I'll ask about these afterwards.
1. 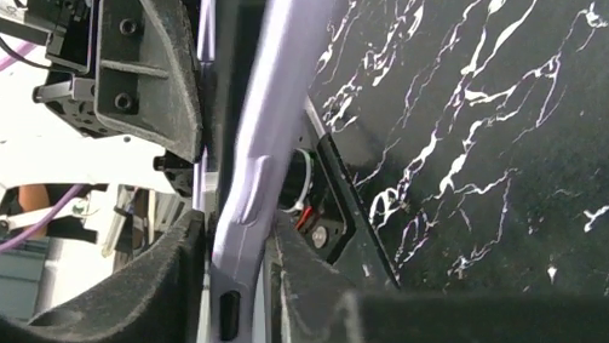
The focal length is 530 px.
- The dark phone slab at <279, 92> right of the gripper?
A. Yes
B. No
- A.
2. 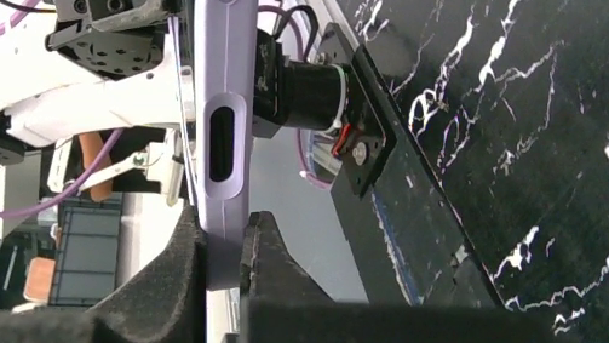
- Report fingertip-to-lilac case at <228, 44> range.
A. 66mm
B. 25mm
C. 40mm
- A.
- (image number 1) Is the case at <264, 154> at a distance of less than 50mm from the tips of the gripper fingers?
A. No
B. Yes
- B.
